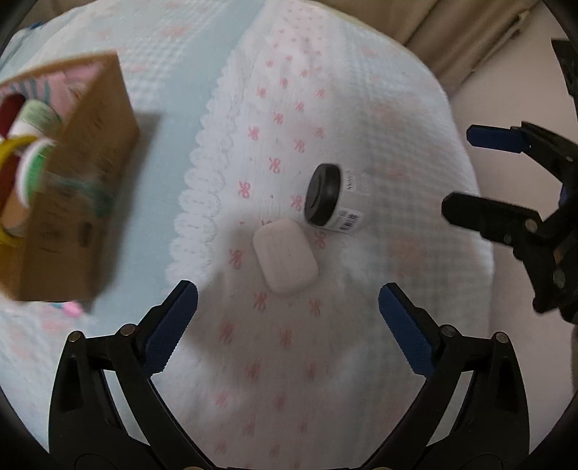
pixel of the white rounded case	(x=285, y=264)
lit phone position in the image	Not in this picture
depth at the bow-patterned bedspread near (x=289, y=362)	19.0 cm
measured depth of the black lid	17.6 cm
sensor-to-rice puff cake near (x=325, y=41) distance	Not in this picture
